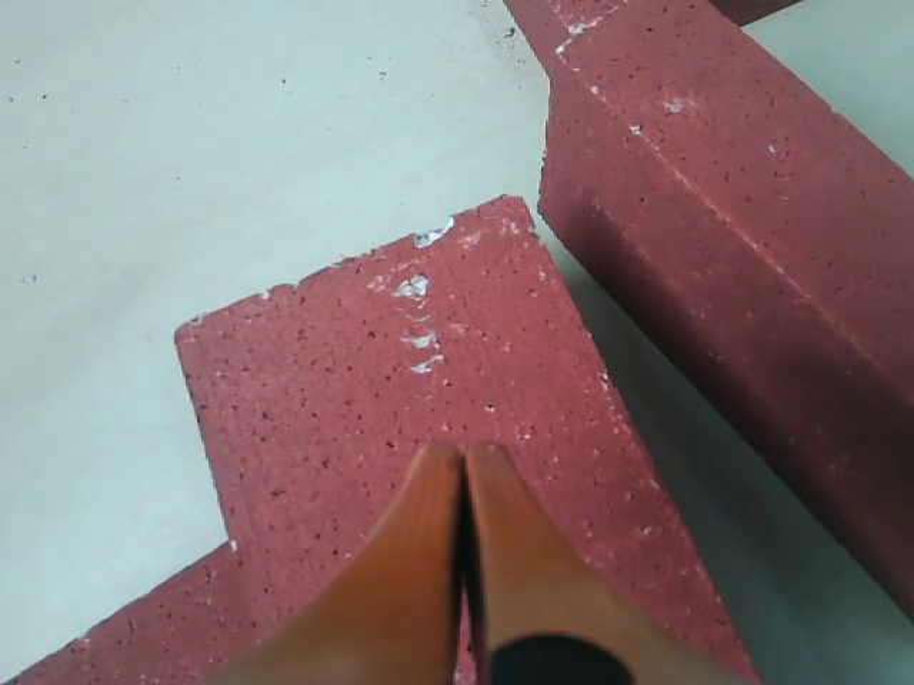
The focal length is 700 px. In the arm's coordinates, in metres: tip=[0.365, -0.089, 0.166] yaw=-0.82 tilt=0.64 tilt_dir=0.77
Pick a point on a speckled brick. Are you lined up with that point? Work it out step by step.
Speckled brick: at (779, 336)
Spot straight below the gripper: (464, 507)
Gap right in the picture: about 0.101 m
Gap up in the picture: about 0.052 m
Picture right, in the arm's axes = (cos(yaw), sin(yaw)) = (cos(-0.82), sin(-0.82)) = (0.682, -0.731)
Picture up, in the arm's axes = (-sin(yaw), cos(yaw)) = (0.731, 0.682)
Move = gap right * picture right + gap up * picture up = 0.101 * (0.682, -0.731) + 0.052 * (0.731, 0.682) = (0.107, -0.038) m
Target = tip + move = (0.365, -0.089) + (0.107, -0.038) = (0.472, -0.127) m
Length of the move = sqrt(0.107^2 + (-0.038)^2) = 0.114 m
Lined up (within 0.02 m)? 0.114 >= 0.02, so no
